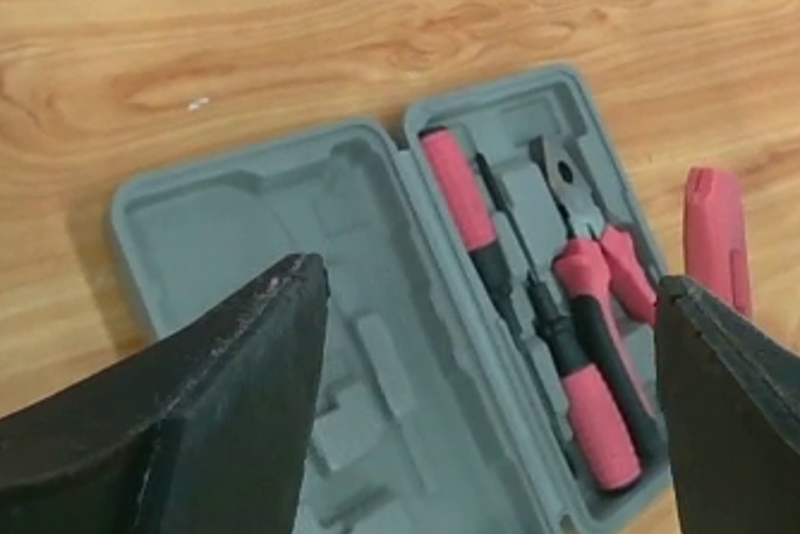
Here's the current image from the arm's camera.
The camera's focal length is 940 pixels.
Input: In image coordinates, is the end effector's position right of the case at (441, 463)? Return a boolean.
Output: true
Input: Which horizontal direction does the case at (441, 463) take toward the pink utility knife at (712, 192) in this image, right or left?
Output: right
Input: Down or up in the picture: which way must the pink utility knife at (712, 192) go to end up at the case at (441, 463)?
Output: down
Input: gripper goes 3.3 cm forward, fingertips past the pink utility knife at (712, 192)? Return a boolean.
Output: false
